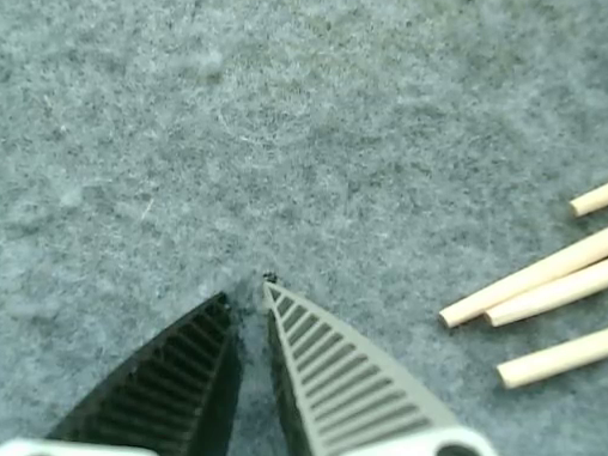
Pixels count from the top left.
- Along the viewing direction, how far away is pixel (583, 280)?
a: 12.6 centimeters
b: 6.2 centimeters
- a
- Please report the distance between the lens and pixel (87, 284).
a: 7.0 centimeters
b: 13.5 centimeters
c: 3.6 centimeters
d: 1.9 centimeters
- b
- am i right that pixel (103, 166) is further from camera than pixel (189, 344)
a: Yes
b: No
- a
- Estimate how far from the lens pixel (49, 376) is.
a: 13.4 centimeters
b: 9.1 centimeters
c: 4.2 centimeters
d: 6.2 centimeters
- a
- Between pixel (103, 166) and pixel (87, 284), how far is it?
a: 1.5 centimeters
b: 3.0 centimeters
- b
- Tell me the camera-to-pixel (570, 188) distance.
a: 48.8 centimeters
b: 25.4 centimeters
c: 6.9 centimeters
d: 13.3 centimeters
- d
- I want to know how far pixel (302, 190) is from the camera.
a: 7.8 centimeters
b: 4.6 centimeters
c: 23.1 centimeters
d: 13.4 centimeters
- d
